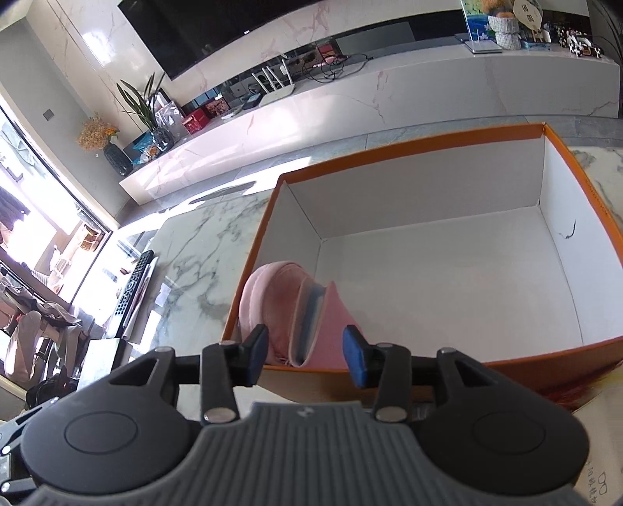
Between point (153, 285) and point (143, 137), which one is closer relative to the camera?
point (153, 285)

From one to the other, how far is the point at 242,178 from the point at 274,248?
143.4cm

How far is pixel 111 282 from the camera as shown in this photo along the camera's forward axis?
69.08 inches

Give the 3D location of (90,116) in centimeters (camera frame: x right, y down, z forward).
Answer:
(-192.0, -128.1, 179.0)

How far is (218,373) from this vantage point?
7.4 centimetres

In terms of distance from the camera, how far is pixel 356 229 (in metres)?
0.36

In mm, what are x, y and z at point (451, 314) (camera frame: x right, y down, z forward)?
(139, 51, 256)

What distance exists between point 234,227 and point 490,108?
1.24 metres

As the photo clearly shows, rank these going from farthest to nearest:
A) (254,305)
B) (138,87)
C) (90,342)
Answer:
(138,87) → (90,342) → (254,305)

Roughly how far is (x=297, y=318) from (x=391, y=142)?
122.7 cm

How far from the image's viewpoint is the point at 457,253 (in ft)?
0.95

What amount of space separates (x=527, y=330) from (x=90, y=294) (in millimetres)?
2520

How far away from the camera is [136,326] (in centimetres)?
47.0

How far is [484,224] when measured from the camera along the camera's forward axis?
29.2 cm

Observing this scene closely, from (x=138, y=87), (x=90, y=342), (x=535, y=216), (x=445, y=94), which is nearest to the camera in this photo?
(x=535, y=216)

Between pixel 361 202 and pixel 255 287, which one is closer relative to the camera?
pixel 255 287

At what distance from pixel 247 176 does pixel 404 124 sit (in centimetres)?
89.6

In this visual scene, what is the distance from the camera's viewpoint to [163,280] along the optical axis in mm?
523

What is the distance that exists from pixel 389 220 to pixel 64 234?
3.82m

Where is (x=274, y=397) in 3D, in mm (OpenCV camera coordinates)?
(-35, 144, 284)

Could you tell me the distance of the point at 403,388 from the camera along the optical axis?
0.219 ft

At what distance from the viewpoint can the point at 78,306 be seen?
1796 millimetres

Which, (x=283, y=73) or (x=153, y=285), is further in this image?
(x=283, y=73)
